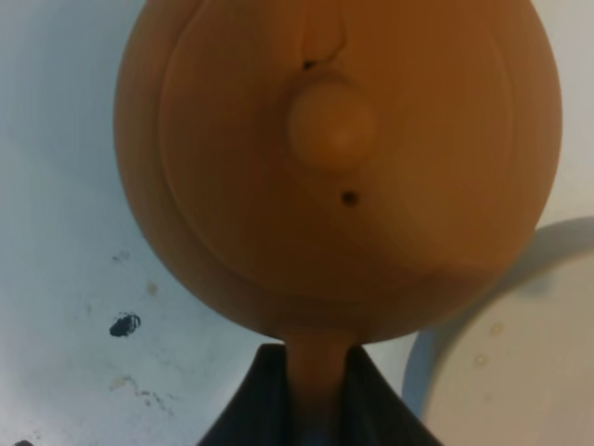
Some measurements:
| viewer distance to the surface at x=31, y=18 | 6.2 inches. |
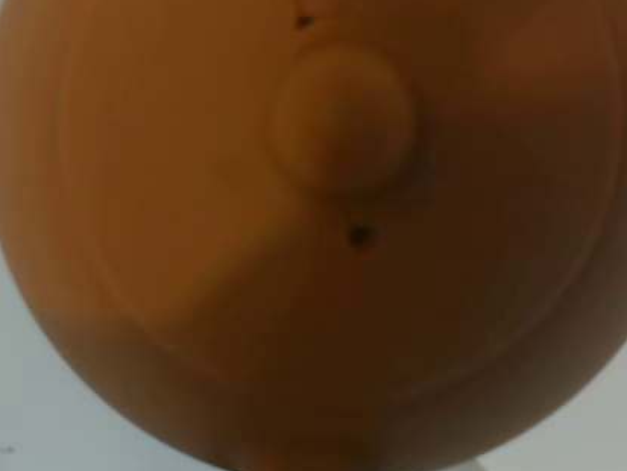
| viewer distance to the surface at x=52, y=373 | 10.8 inches. |
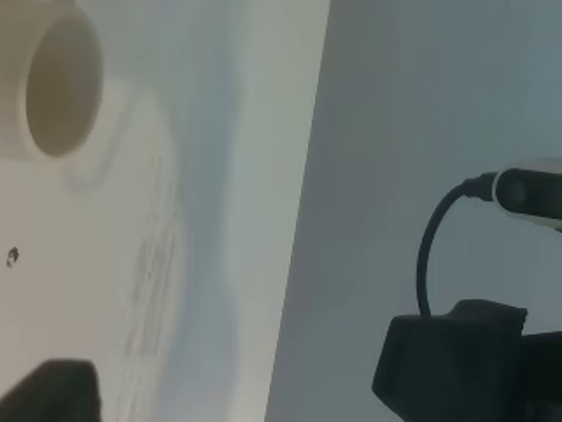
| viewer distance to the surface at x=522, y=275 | 35.9 inches. |
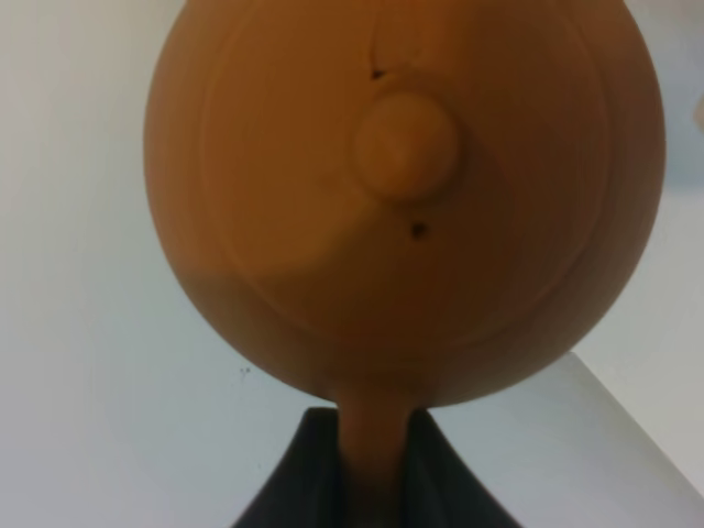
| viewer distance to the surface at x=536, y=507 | 13.7 inches. |
